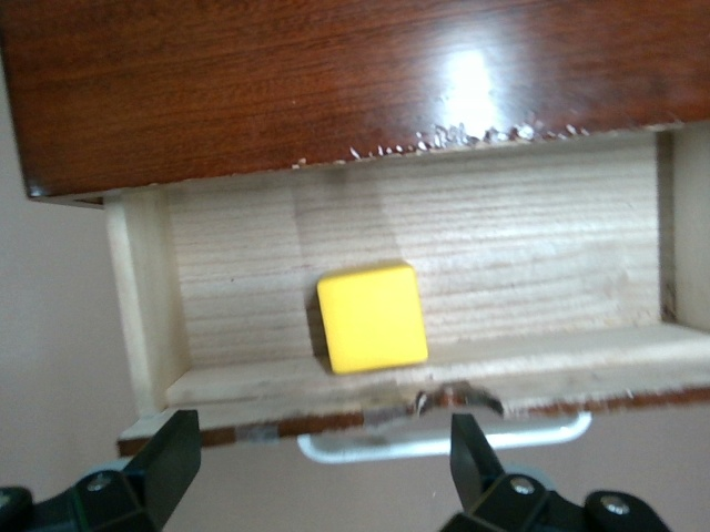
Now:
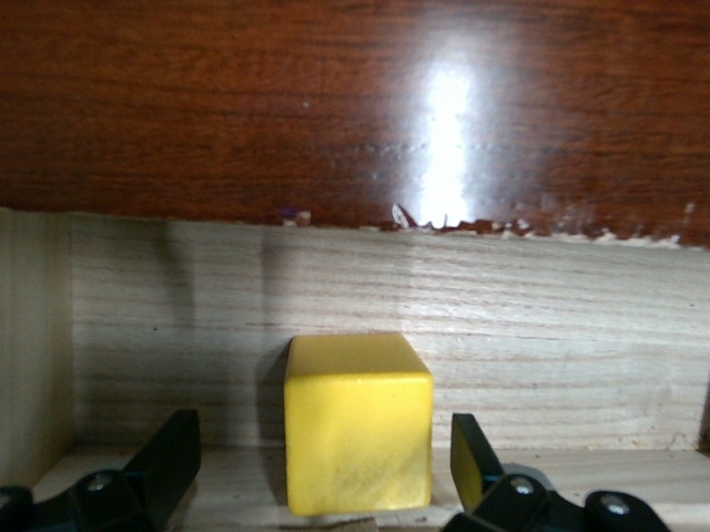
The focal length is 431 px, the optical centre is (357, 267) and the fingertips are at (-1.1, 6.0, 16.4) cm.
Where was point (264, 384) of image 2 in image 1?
[310, 309]
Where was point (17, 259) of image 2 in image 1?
[146, 236]
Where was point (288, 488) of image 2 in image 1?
[330, 355]
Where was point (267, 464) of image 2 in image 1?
[319, 360]
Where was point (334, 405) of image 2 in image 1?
[351, 294]
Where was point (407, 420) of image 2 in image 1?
[401, 299]
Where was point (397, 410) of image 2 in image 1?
[394, 293]
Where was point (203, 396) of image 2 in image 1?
[270, 323]
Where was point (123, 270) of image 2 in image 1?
[207, 243]
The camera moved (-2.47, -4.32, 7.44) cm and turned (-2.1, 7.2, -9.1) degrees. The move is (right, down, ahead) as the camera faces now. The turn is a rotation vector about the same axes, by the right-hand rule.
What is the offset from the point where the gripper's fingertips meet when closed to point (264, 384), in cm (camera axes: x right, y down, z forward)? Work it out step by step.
In image 1: (310, 309)
Lens distortion: small
Corrected for the turn = (310, 309) rotated by (2.1, -7.2, 9.1) degrees = (250, 281)
Shift in y = 281 - 384 = -103 px
Pixels from centre = 281 - 267 = 14 px
Depth = (focal length * move down - pixels from centre * move ahead) / shift = (431 * (-4.32) - 14 * 7.44) / (-103) = (-1861.92 - 104.16) / (-103) = -1966.08 / (-103) = 19.1 cm
Right of the camera = (x - centre x) * depth / focal length = (264 - 357) * 19.1 / 431 = -4.1 cm
Down from the camera = (y - centre y) * depth / focal length = (384 - 267) * 19.1 / 431 = 5.2 cm
From the fingertips = (right, down, depth) - fingertips = (-4.1, 5.2, 19.1) - (-1.1, 6.0, 16.4) = (-3.0, -0.8, 2.7) cm
Between the fingers? no
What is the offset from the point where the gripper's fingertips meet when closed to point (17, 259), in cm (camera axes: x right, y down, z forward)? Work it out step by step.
In image 1: (146, 236)
Lens distortion: small
Corrected for the turn = (146, 236) rotated by (2.1, -7.2, 9.1) degrees = (83, 177)
Shift in y = 177 - 259 = -82 px
Pixels from centre = 177 - 267 = -90 px
Depth = (focal length * move down - pixels from centre * move ahead) / shift = (431 * (-4.32) - (-90) * 7.44) / (-82) = (-1861.92 - (-669.6)) / (-82) = -1192.32 / (-82) = 14.5 cm
Right of the camera: about -11.6 cm
Down from the camera: about -0.3 cm
From the fingertips = (right, down, depth) - fingertips = (-11.6, -0.3, 14.5) - (-1.1, 6.0, 16.4) = (-10.5, -6.3, -1.9) cm
Between the fingers? no
